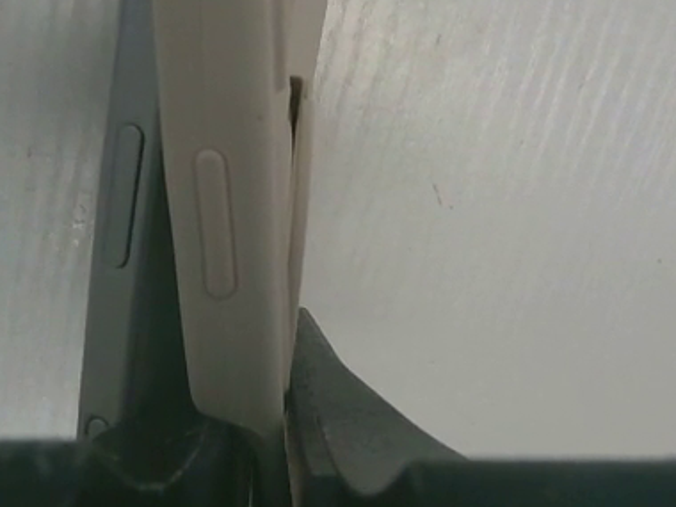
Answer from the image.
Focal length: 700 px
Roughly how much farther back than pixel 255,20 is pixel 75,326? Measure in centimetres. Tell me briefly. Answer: 9.0 centimetres behind.
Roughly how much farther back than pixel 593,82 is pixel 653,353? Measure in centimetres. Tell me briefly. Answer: 3.6 centimetres behind.
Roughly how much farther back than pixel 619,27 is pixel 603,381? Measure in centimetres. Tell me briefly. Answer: 4.1 centimetres behind.
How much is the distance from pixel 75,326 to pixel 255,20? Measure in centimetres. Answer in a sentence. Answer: They're about 10.9 centimetres apart.
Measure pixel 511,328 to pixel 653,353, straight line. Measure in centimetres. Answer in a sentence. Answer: The distance is about 4.1 centimetres.
